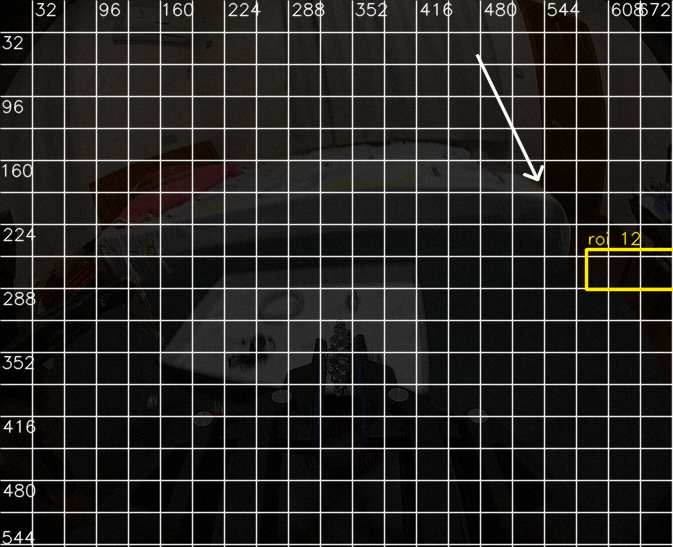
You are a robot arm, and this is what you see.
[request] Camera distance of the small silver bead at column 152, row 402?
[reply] Approx. 9.3 in
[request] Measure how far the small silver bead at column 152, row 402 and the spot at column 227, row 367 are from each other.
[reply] Approx. 4.7 in
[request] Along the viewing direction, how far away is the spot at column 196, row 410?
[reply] Approx. 9.2 in
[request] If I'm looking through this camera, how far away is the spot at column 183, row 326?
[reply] Approx. 12.9 in
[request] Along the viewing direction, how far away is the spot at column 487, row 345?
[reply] Approx. 9.7 in
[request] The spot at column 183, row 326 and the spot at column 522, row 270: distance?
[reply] Approx. 21.0 in
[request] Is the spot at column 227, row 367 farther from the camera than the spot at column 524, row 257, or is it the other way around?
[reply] The spot at column 524, row 257
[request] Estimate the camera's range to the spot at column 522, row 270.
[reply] Approx. 13.5 in
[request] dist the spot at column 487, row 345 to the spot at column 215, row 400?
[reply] Approx. 12.2 in
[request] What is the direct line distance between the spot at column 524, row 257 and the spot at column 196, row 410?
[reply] Approx. 21.8 in
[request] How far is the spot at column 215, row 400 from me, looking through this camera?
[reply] Approx. 9.6 in
